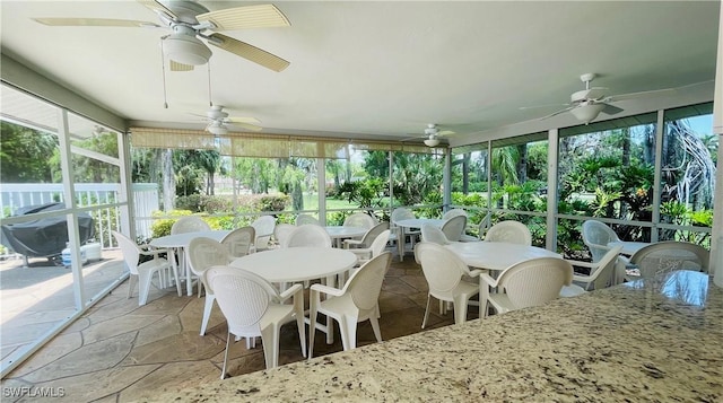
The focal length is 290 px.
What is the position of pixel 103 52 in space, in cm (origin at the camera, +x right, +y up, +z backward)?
(-195, 113, -219)

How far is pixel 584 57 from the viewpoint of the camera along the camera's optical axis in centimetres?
229

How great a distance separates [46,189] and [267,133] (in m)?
2.83

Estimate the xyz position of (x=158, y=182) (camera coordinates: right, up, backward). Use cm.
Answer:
(-333, 32, -475)

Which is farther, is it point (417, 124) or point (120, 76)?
point (417, 124)

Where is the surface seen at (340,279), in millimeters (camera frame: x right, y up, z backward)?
(-206, -769, -2855)

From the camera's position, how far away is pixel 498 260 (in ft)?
7.91

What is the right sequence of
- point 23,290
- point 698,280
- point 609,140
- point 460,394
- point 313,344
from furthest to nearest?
point 609,140 → point 23,290 → point 313,344 → point 698,280 → point 460,394

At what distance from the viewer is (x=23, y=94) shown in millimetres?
2508

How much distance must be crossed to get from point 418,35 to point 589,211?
3880 millimetres

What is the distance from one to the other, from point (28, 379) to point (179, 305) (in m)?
1.25

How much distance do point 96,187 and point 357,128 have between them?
3990 mm

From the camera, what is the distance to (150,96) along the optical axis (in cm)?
329

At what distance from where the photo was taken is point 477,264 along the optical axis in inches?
92.4

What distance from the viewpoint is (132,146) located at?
14.3 feet

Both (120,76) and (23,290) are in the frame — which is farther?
(23,290)

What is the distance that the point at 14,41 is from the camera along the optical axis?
2023 millimetres

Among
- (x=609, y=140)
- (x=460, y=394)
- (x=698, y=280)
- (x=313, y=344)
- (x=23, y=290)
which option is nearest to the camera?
(x=460, y=394)

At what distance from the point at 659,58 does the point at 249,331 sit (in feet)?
12.4

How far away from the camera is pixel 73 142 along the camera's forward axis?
3420 millimetres

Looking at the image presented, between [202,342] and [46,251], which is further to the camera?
[46,251]

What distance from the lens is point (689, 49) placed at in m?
2.20

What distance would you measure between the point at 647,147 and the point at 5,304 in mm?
7331
